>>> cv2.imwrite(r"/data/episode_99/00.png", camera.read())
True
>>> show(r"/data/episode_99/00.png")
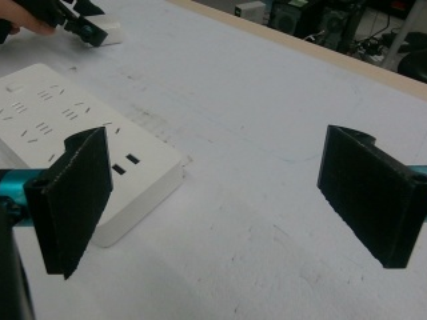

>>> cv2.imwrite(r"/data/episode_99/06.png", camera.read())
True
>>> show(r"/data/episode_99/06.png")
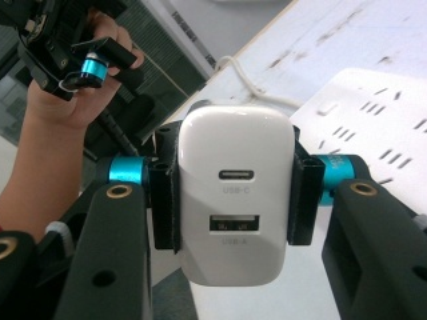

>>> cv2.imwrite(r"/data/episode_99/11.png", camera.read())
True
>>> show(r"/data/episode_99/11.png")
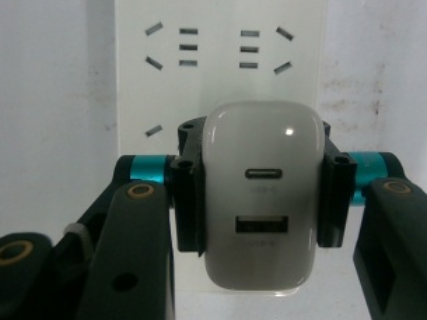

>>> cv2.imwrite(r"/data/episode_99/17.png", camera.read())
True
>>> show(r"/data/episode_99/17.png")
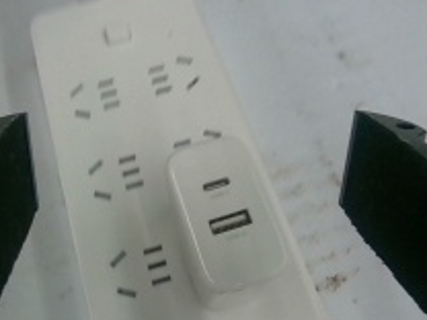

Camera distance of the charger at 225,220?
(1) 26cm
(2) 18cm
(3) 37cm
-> 2
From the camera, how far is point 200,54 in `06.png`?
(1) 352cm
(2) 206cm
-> 2
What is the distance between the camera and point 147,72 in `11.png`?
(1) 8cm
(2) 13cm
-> 2
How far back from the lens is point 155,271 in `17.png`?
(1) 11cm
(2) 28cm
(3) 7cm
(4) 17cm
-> 4
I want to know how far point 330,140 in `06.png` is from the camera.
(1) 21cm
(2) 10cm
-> 1
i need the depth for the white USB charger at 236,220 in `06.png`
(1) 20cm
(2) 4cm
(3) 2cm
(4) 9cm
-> 4
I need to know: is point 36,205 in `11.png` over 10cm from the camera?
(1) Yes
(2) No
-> 1
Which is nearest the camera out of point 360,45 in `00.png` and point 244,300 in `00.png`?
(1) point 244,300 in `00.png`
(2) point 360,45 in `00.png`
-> 1
